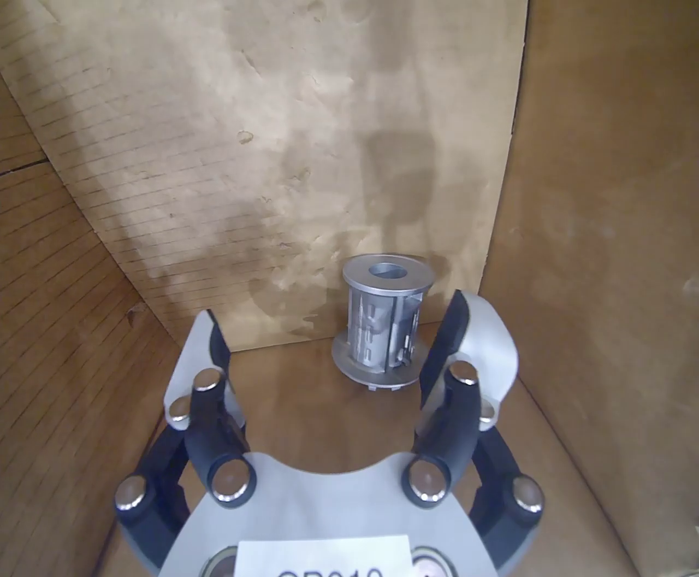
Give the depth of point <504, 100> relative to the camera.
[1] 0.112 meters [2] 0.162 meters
1
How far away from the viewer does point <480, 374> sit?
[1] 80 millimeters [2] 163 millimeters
1
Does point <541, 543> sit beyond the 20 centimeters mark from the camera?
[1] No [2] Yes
1
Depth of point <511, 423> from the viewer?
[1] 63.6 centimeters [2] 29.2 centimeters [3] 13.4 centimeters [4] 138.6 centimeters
3
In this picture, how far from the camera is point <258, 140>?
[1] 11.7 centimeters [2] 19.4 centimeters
1
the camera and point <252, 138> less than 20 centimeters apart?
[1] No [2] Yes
2
